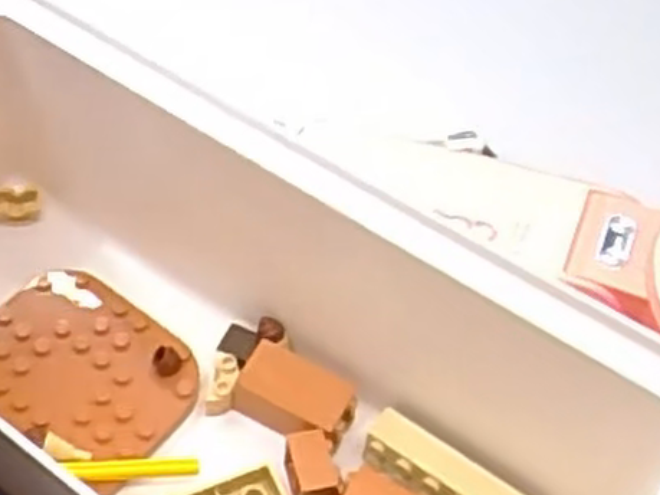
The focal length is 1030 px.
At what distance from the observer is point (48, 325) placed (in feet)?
0.96

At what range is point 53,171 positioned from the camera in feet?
1.05

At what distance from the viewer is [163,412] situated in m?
0.28

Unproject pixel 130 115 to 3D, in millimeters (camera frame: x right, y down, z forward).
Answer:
(-55, -36, 277)

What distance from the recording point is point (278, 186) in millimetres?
261

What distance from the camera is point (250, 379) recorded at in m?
0.28

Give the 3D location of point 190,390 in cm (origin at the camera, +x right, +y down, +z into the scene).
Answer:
(-3.9, 4.0, 28.7)

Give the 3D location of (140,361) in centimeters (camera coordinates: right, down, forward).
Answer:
(-5.4, 3.2, 28.9)

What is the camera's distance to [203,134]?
263mm

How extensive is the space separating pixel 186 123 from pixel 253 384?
0.239 ft

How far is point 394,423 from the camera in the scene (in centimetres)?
28.0

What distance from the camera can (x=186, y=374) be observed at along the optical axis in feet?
0.95

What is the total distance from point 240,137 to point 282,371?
0.07 meters

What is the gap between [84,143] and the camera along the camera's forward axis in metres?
0.30
